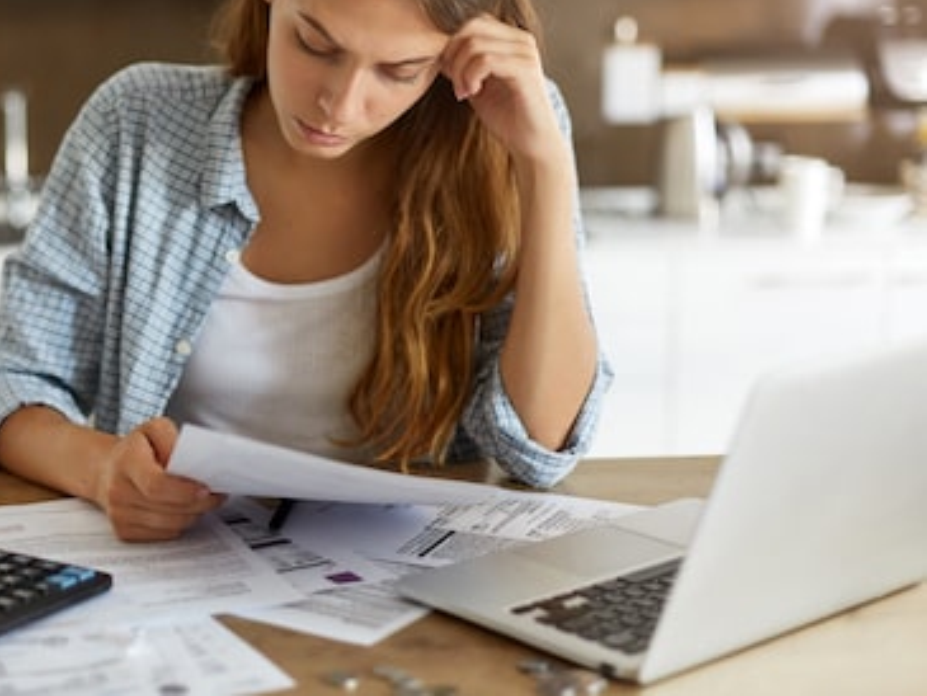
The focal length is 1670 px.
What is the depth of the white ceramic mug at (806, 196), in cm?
343.6
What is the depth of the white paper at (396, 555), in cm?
130.0
